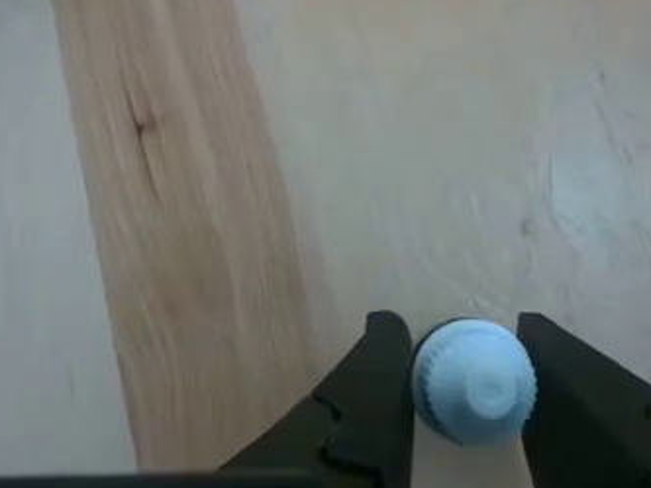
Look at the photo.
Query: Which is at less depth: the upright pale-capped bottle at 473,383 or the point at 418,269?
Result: The upright pale-capped bottle at 473,383.
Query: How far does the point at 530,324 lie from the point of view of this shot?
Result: 9.7 centimeters.
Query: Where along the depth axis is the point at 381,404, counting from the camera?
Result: 7.2 centimeters.
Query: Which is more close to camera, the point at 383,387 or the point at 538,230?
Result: The point at 383,387.
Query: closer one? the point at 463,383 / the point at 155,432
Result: The point at 463,383.
